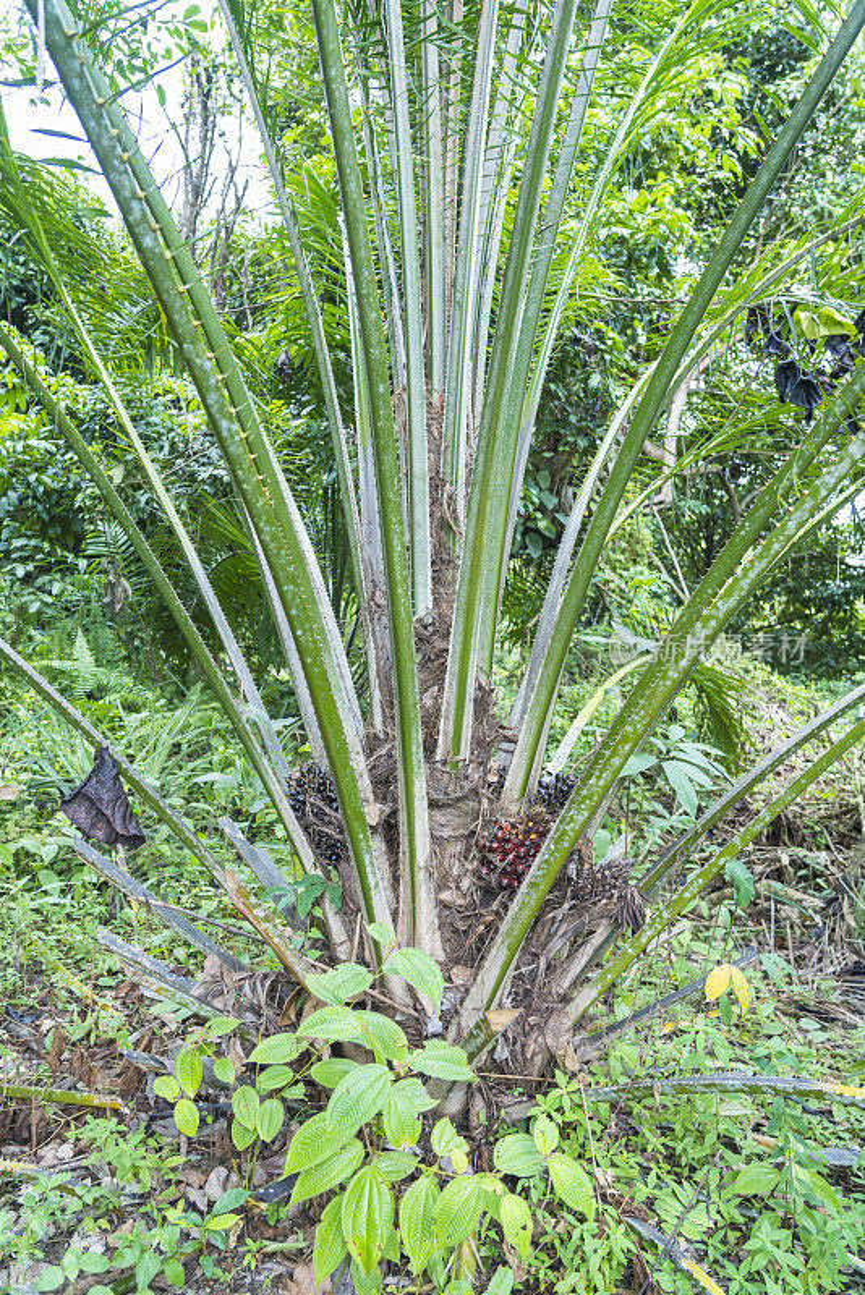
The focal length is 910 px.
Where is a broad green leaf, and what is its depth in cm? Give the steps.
Pixel: (366, 1218)
Edge pixels: (365, 1271), (368, 1166)
Span in the image = √((368 - 365)² + (1271 - 1166)²) = 105 px
Physical span ≈ 13.9 cm
Depth = focal length × physical span / span in the image = 910 × 13.9 / 105 = 120.5 cm
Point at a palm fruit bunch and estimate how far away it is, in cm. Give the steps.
Pixel: (318, 810)
Edge pixels: (303, 764), (334, 861)
Span in the image = √((334 - 303)² + (861 - 764)²) = 102 px
Physical span ≈ 21.6 cm
Depth = focal length × physical span / span in the image = 910 × 21.6 / 102 = 192.7 cm
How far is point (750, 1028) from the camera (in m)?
2.23
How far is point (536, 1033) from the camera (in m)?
1.84
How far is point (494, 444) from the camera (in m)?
1.78
